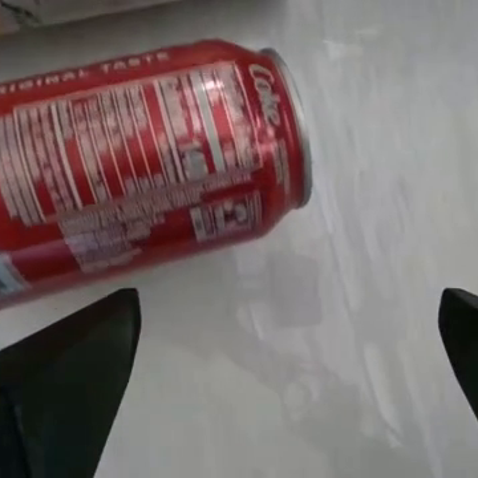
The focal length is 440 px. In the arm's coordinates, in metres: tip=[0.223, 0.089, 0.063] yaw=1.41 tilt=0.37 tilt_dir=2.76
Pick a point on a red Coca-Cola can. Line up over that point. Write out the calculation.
Red Coca-Cola can: pixel (33, 185)
Spot straight below the gripper: (263, 285)
Error right in the picture: about -0.061 m
Error up in the picture: about 0.030 m
Picture right, in the arm's axes = (cos(yaw), sin(yaw)) = (cos(1.41), sin(1.41)) = (0.160, 0.987)
Picture up, in the arm's axes = (-sin(yaw), cos(yaw)) = (-0.987, 0.160)
Move = error right * picture right + error up * picture up = -0.061 * (0.160, 0.987) + 0.030 * (-0.987, 0.160) = (-0.039, -0.055) m
Goal = tip + move = (0.223, 0.089) + (-0.039, -0.055) = (0.184, 0.034) m
Length of the move = sqrt((-0.039)^2 + (-0.055)^2) = 0.067 m
Lined up already (within 0.02 m)? 0.067 >= 0.02, so no
